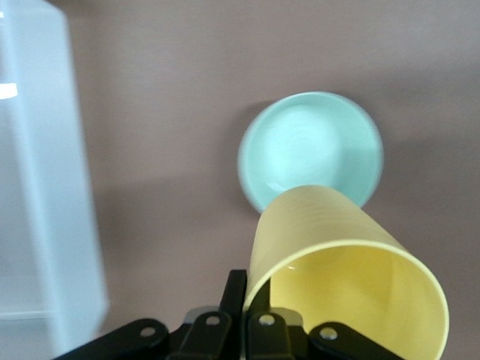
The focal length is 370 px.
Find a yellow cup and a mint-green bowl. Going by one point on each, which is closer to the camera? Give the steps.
Yellow cup: at (334, 267), depth ≈ 20.9 cm
Mint-green bowl: at (313, 137), depth ≈ 35.9 cm
Compare the depths: 20.9 < 35.9
Answer: yellow cup
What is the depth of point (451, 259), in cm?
39.5
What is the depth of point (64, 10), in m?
0.32
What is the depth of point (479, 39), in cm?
35.0
